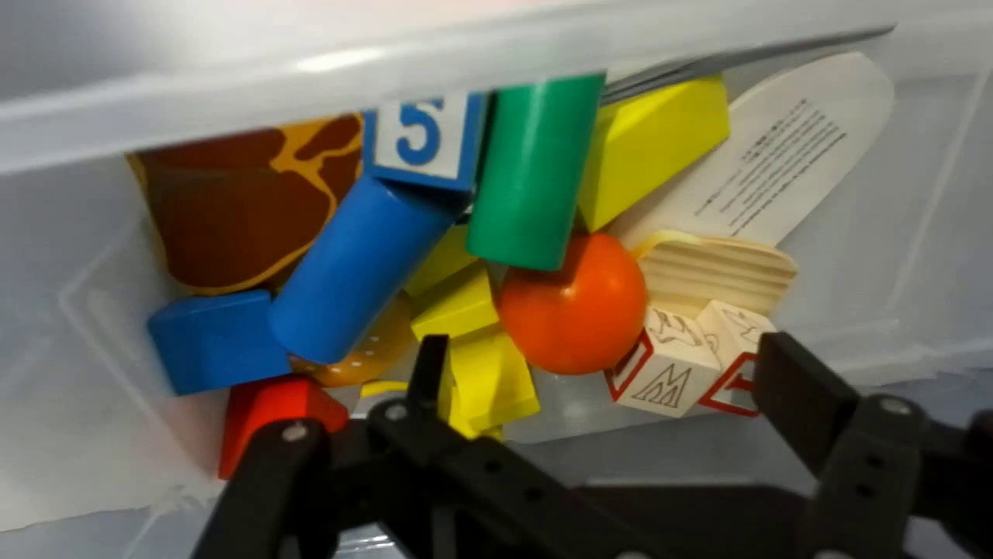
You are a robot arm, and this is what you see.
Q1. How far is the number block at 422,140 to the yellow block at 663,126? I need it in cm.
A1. roughly 7.8 cm

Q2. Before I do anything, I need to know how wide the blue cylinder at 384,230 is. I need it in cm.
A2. roughly 2.7 cm

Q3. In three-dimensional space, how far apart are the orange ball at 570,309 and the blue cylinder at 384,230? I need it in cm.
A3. roughly 6.5 cm

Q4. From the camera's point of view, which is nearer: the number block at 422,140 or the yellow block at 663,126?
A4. the number block

